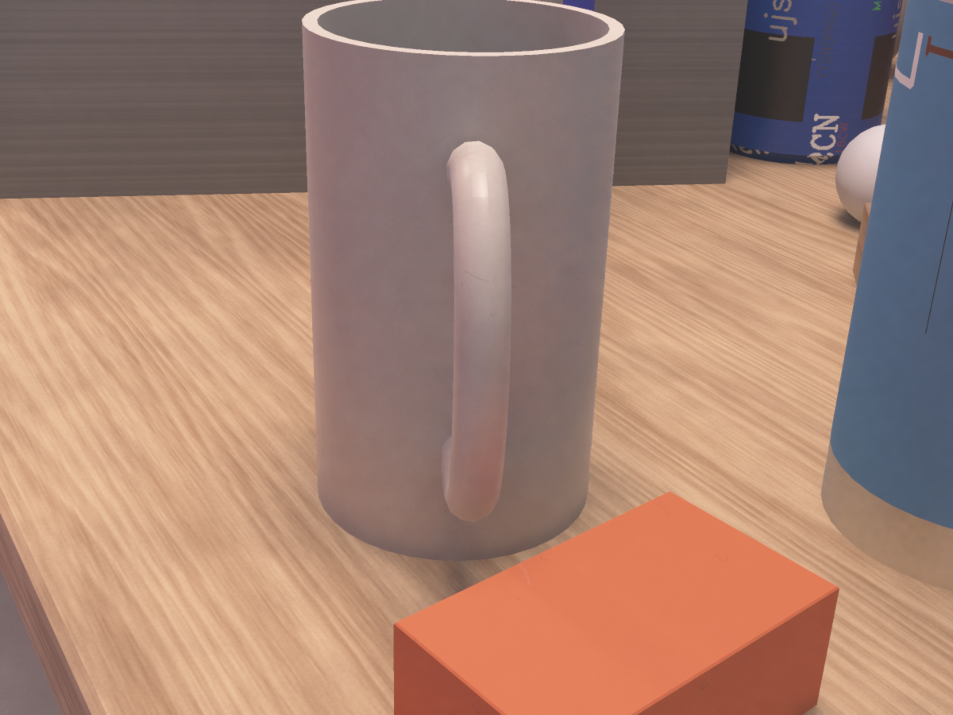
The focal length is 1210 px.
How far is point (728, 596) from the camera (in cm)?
21.1
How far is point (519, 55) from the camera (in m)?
0.22
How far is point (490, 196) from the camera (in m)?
0.20
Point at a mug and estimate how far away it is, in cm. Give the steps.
Pixel: (403, 265)
Opposite edges: (310, 280), (604, 280)
Span in the image = 604 - 310 = 294 px
True span ~ 6.2 cm
Depth = focal length * true span / span in the image = 1210 * 6.2 / 294 = 25.5 cm
